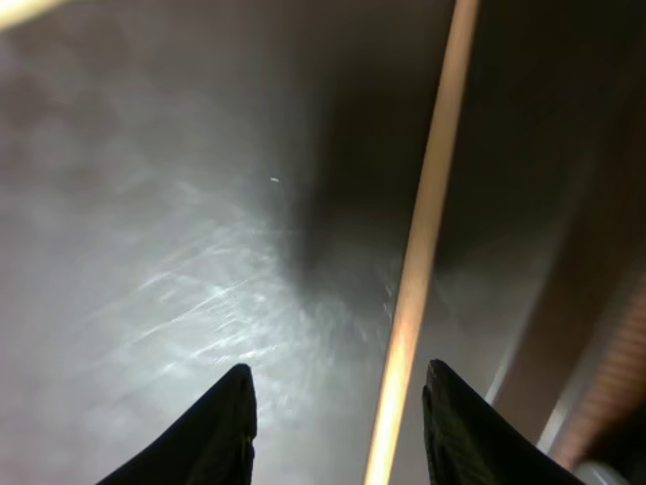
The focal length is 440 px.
The estimated depth of the spot at pixel [333, 193] from the camera is 11.5 centimetres.
The depth of the spot at pixel [618, 431] is 13.2 centimetres.
The spot at pixel [329, 274] sits 12.1 centimetres from the camera.
Looking through the camera, the spot at pixel [32, 357] is about 13.1 centimetres away.
The spot at pixel [378, 321] is at a depth of 12.5 centimetres.
From the spot at pixel [32, 357] to the spot at pixel [434, 33] it is 14.4 centimetres.
The spot at pixel [618, 431] and the spot at pixel [333, 193] sit about 11.5 centimetres from each other.
The camera is separated from the spot at pixel [434, 33] by 10.5 centimetres.
